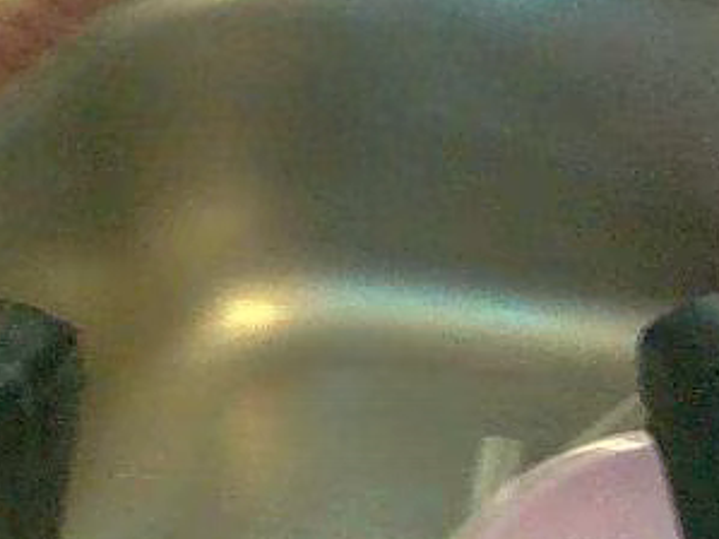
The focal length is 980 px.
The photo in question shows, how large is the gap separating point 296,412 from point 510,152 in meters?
0.115

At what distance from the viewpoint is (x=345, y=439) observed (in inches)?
12.87

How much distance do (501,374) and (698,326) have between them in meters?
0.254

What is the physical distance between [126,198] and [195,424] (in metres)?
0.079

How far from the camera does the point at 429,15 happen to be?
315mm

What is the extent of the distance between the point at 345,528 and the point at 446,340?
0.267ft

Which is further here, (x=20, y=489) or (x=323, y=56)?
(x=323, y=56)

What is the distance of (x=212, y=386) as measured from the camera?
32.7cm

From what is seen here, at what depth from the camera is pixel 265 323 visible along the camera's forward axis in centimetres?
34.3

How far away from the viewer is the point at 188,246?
32.3cm

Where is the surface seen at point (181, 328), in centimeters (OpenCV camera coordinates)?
(-6.2, 2.0, 32.7)

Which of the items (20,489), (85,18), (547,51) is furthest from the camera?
(547,51)

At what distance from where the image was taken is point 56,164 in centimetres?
26.6

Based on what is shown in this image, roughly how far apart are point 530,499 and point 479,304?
6.98 inches

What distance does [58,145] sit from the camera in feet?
0.871

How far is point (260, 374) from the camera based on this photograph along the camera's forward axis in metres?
0.336

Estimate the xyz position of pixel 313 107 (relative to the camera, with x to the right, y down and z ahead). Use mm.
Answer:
(-16, -55, 327)

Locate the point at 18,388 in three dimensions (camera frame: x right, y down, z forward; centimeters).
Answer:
(-2.9, 1.0, 7.9)

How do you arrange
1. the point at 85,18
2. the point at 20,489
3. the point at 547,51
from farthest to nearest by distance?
the point at 547,51
the point at 85,18
the point at 20,489

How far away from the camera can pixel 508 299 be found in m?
0.354

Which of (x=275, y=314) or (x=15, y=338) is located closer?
(x=15, y=338)

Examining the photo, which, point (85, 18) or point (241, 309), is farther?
point (241, 309)
